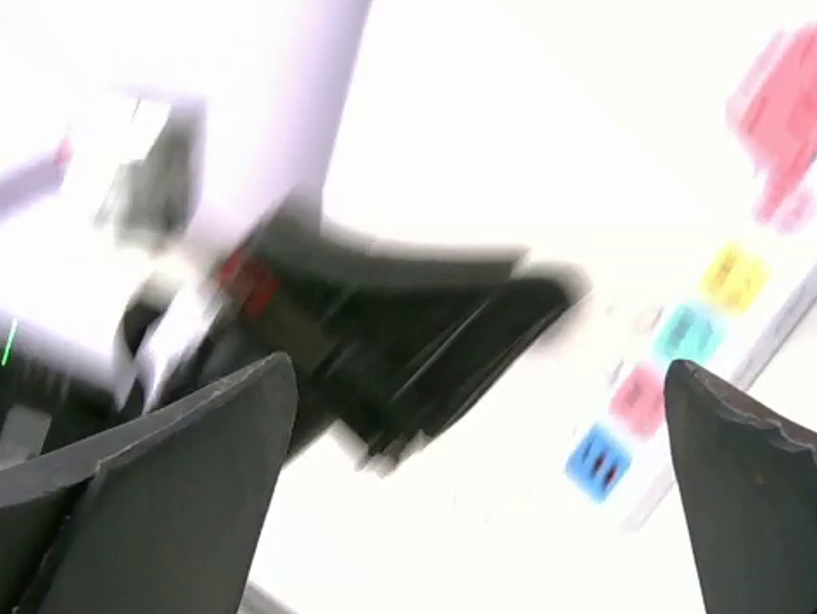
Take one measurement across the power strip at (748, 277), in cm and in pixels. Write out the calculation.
True size ~ 6.1 cm
Opposite edges: (717, 253), (801, 318)
Size in pixels = sqrt((801 - 717)**2 + (318 - 253)**2) = 106 px
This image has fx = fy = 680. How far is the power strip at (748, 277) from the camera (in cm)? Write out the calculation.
Depth = focal length * true size / size in pixels = 680 * 6.1 / 106 = 39.1 cm
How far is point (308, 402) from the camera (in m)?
0.245
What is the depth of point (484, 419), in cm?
48.4
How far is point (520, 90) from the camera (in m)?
0.550
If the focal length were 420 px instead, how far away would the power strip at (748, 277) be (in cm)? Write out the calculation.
Depth = focal length * true size / size in pixels = 420 * 6.1 / 106 = 24.2 cm
